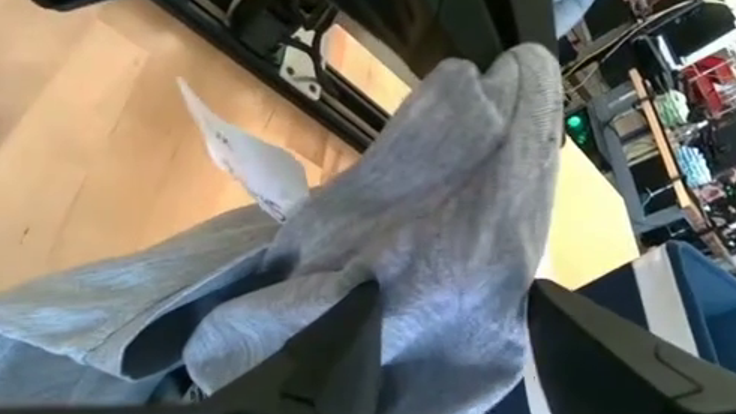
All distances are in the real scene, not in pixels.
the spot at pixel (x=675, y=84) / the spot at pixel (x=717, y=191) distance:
0.8 metres
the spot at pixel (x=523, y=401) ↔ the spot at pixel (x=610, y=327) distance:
0.4 metres
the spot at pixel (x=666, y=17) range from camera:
3.5 metres
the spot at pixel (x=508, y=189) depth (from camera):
0.1 metres
